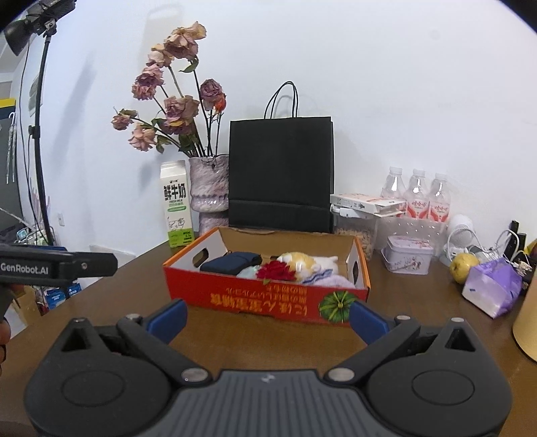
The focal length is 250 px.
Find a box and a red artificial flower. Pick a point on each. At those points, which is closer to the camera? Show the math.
Box: pixel (174, 181), depth ≈ 61.5 cm
Red artificial flower: pixel (277, 270), depth ≈ 35.9 cm
Compare the depths: 35.9 < 61.5
Closer to the camera: red artificial flower
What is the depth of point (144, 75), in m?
0.41
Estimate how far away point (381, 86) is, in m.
0.50
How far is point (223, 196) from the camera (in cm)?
63.8
